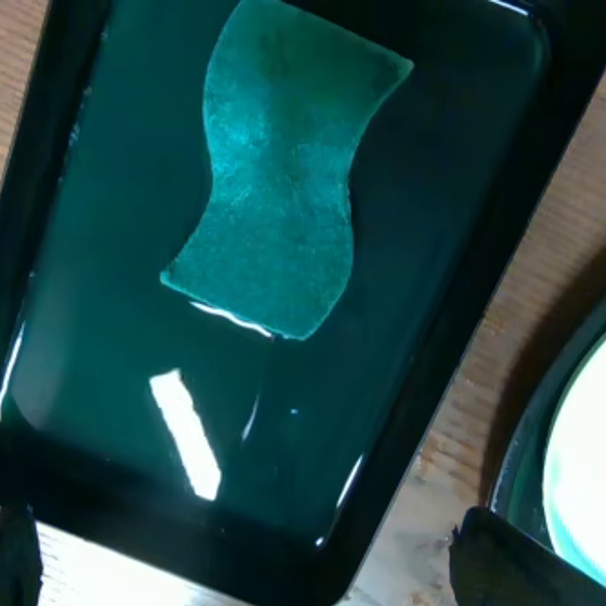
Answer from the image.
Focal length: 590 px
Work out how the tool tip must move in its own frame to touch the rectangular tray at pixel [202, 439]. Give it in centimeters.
left: 2.0 centimetres, down: 9.7 centimetres and forward: 15.6 centimetres
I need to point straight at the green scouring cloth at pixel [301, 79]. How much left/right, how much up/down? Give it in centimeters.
right: 2.1 centimetres and up: 5.9 centimetres
